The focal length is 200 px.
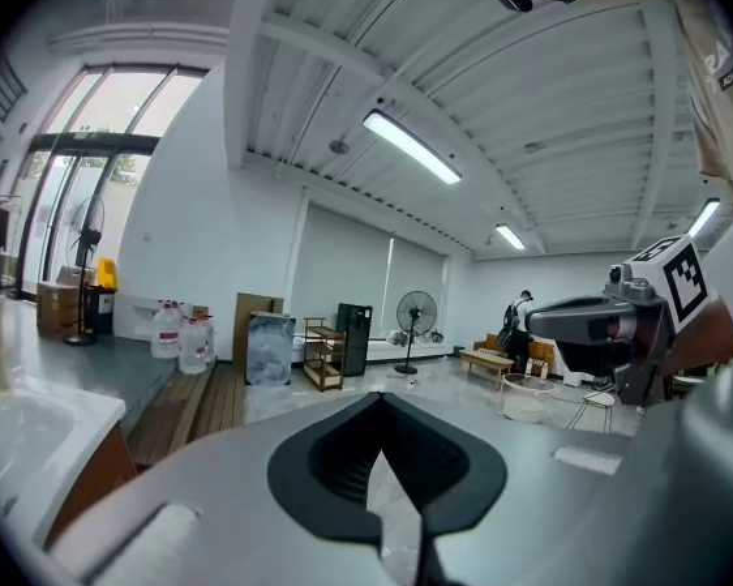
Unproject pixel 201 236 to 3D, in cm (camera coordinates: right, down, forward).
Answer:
(-202.2, -69.5, 200.2)

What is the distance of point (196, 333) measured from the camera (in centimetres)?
149.1

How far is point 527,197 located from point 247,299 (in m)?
4.011

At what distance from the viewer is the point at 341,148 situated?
160.5 cm

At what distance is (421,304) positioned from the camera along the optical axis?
11.169 feet

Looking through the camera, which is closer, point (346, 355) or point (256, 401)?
point (256, 401)

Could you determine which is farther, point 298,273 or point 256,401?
point 298,273

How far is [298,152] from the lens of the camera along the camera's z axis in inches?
84.49

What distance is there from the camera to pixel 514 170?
1732mm

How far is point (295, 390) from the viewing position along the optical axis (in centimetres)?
196.6

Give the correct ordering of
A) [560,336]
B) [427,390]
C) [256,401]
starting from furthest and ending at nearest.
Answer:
[427,390]
[256,401]
[560,336]

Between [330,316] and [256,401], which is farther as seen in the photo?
[330,316]

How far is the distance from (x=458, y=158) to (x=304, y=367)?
10.622ft

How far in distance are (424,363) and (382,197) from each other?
320.7cm

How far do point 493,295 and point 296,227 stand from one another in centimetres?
444.3

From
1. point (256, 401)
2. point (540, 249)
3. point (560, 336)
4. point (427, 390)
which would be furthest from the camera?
point (540, 249)

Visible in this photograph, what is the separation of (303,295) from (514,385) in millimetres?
2879

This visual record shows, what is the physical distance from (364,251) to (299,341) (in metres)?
1.813

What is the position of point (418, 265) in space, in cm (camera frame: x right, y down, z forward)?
(109.1, -58.9, 407.4)

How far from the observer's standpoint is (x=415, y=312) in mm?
3284

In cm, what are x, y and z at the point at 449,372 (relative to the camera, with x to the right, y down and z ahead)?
(151.0, 146.3, 326.5)

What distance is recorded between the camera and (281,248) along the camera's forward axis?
8.379ft

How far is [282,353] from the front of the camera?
6.810 ft
